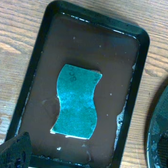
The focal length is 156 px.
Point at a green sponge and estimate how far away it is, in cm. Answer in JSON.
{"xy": [77, 103], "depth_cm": 28.2}
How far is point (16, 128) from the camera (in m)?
0.259
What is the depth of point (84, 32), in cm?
28.9
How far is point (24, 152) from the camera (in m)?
0.089
